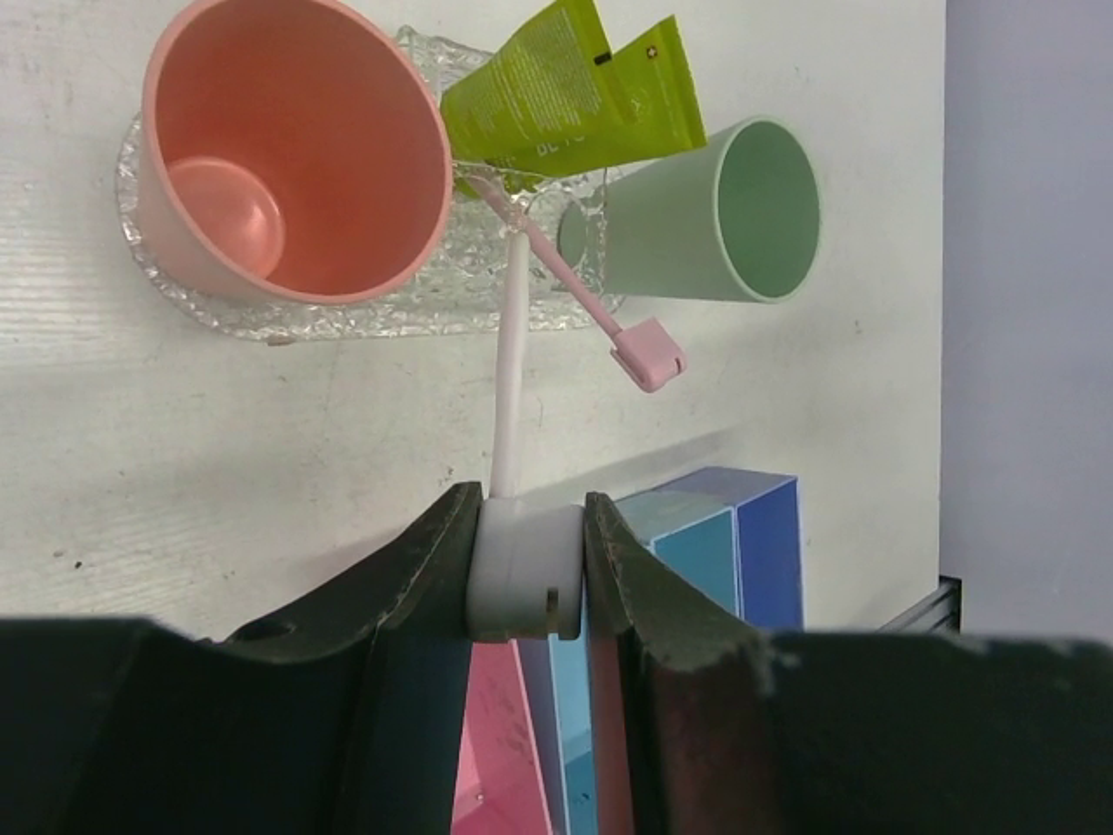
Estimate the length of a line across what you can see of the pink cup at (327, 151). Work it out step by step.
Actual size ≈ 8.7 cm
Opposite edges: (142, 144), (450, 157)
Apparent size = √((450 − 142)² + (157 − 144)²) = 308 px
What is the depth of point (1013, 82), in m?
0.696
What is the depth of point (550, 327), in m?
0.415
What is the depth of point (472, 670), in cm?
36.7
